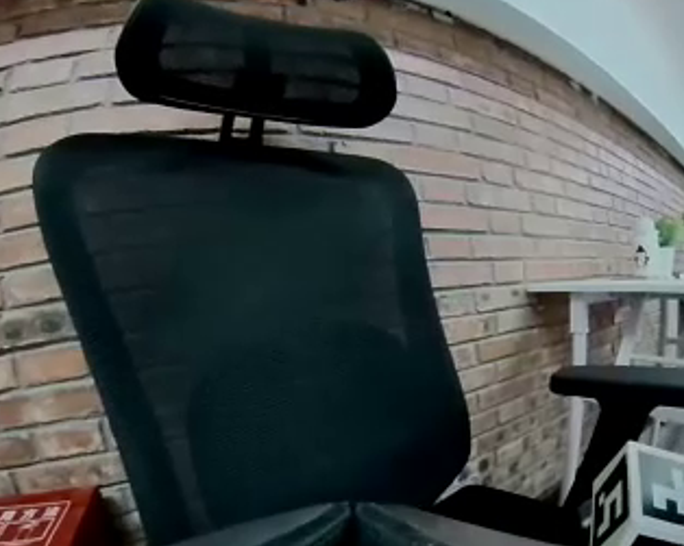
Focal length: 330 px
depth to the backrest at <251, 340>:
38cm
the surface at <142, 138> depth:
39cm
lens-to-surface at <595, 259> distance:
108cm
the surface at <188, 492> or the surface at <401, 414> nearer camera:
The surface at <188, 492>
